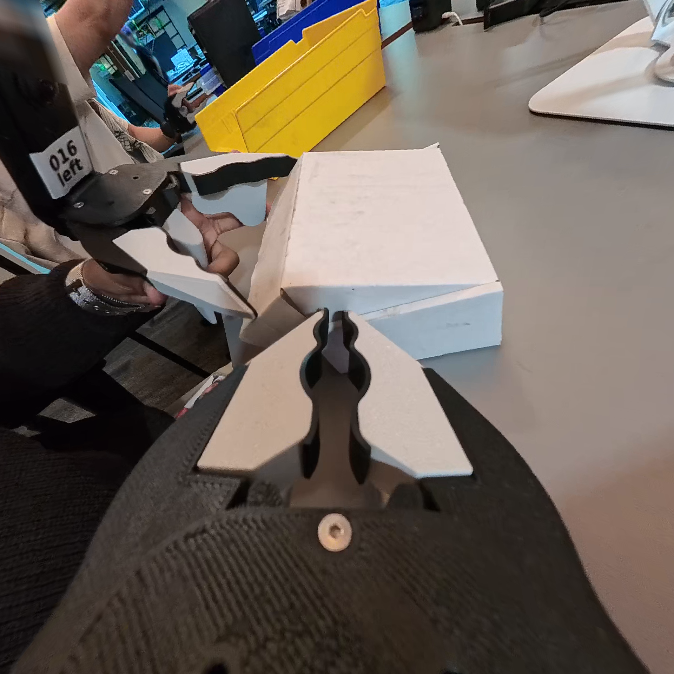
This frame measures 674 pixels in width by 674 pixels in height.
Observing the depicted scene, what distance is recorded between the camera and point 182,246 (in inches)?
8.41

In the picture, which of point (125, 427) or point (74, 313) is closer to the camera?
point (74, 313)

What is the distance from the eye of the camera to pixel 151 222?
0.193 m

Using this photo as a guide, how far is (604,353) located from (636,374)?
1.5cm

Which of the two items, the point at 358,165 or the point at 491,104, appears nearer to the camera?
the point at 358,165

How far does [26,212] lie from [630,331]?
4.457 ft

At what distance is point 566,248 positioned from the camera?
0.611 ft

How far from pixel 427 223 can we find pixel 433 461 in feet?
0.443

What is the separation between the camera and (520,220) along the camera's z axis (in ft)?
0.702

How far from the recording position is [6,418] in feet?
1.010

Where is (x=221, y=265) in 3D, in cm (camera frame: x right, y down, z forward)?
(-10.1, -6.2, 24.8)

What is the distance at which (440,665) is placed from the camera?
37 millimetres

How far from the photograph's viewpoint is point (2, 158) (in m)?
0.160

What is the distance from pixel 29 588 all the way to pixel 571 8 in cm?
76.0

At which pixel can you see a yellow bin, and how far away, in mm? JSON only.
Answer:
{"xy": [302, 91], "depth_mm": 412}

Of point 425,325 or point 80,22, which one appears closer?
point 425,325

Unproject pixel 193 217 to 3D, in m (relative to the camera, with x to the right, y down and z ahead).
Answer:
(-0.123, -0.103, 0.243)

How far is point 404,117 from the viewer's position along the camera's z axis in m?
0.393
